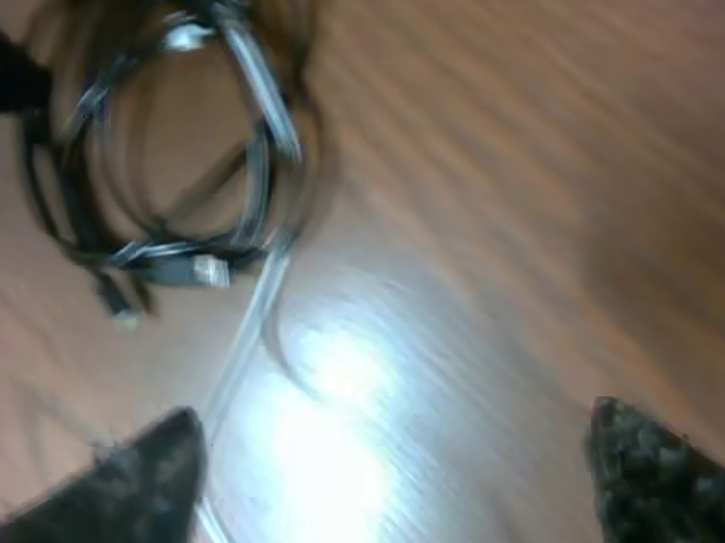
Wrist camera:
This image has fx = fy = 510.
The camera sees pixel 537,370 at a depth of 18.6cm.
Looking at pixel 353,398 and the coil at 154,166, what sits nearer the lens is pixel 353,398.
The photo places pixel 476,480 at a depth of 19.6cm.
Comparing how far pixel 661,327 and pixel 217,414 are from the camera, the nearer is pixel 661,327.
The range from the camera to pixel 526,153 is 18.7cm.
